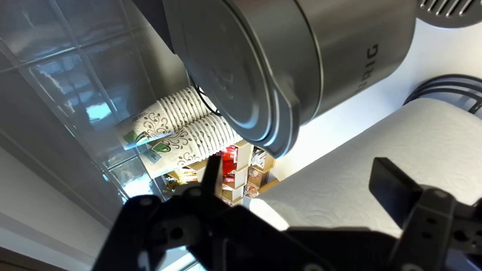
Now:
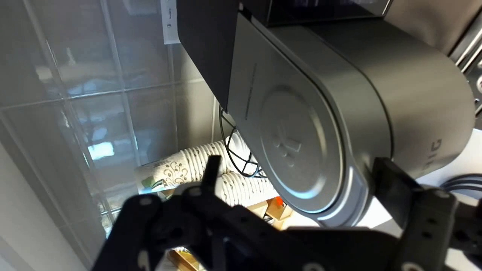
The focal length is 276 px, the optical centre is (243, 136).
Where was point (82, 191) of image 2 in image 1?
[72, 156]
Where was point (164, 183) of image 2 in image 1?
[147, 135]
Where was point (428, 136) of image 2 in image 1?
[361, 43]
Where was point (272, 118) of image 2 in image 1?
[206, 51]
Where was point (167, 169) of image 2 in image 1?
[146, 122]
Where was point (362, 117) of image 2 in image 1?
[280, 34]
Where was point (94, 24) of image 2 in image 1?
out of view
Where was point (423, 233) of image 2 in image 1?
on the gripper
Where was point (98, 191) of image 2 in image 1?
[88, 153]
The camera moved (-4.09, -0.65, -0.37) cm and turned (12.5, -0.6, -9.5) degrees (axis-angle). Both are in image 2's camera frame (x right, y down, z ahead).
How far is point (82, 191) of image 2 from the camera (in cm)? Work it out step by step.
Same point in image 1: (72, 156)
Lens distortion: small
Without the rotation = (72, 156) rotated by (-12.5, 0.6, 9.5) degrees = (65, 188)
Parallax in x = 65 - 82 = -17 px
Pixels from centre = 65 - 243 = -178 px
Depth = (focal length * move right - pixels from centre * move ahead) / parallax = (276 * (-4.09) - (-178) * (-0.37)) / (-17) = (-1128.84 - 65.86) / (-17) = -1194.7 / (-17) = 70.3 cm
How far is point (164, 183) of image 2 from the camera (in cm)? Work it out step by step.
Same point in image 1: (147, 135)
Lens distortion: small
Without the rotation = (147, 135) rotated by (-12.5, 0.6, 9.5) degrees = (145, 180)
Parallax in x = 145 - 164 = -19 px
Pixels from centre = 145 - 243 = -98 px
Depth = (focal length * move right - pixels from centre * move ahead) / parallax = (276 * (-4.09) - (-98) * (-0.37)) / (-19) = (-1128.84 - 36.26) / (-19) = -1165.1 / (-19) = 61.3 cm
